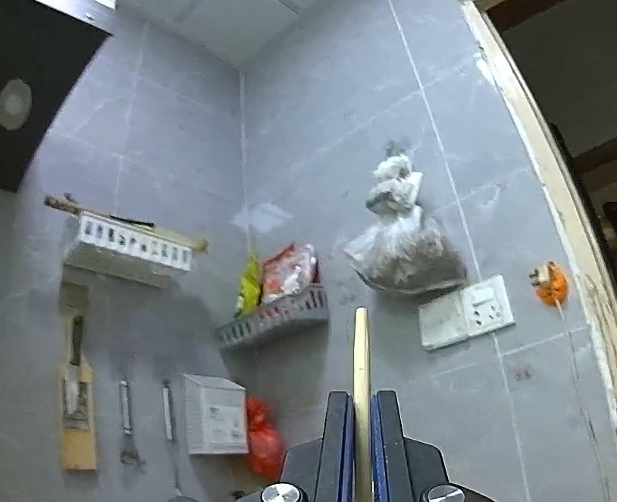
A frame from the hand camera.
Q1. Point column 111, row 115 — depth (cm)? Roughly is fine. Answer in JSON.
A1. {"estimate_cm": 106}

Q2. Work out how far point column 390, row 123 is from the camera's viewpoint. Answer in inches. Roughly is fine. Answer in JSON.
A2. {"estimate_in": 39}

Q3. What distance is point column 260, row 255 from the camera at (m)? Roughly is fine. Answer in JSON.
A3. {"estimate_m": 1.20}

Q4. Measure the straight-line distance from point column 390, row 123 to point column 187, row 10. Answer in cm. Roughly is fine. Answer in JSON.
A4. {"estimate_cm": 80}

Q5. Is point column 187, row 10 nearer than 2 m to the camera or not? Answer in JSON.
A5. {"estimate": true}

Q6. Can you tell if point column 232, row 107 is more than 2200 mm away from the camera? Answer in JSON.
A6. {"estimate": false}

